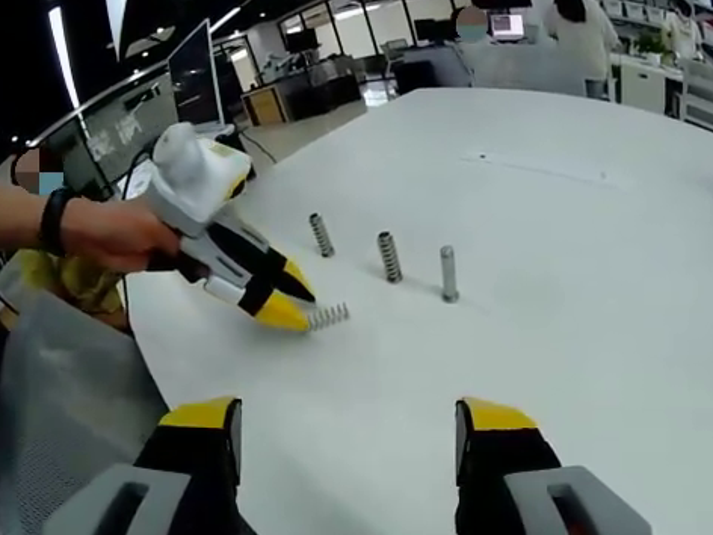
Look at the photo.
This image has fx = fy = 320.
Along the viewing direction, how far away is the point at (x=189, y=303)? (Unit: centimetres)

Approx. 40.6 centimeters.

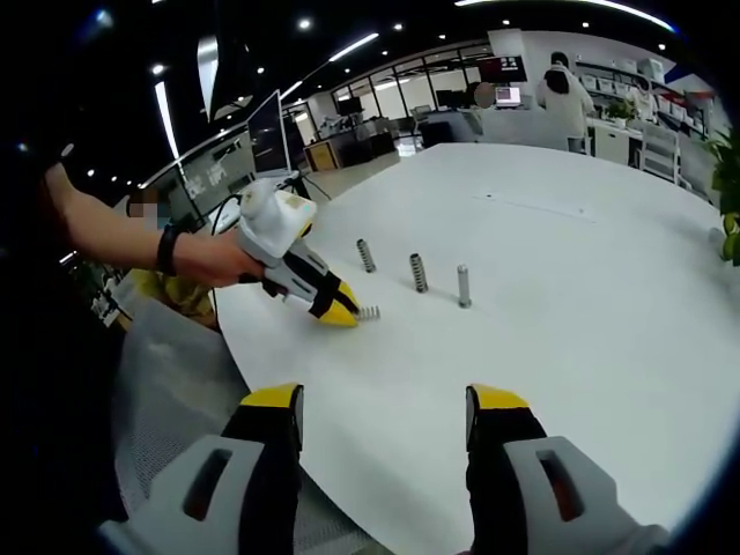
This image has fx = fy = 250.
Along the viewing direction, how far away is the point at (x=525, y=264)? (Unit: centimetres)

Approx. 31.5 centimeters.

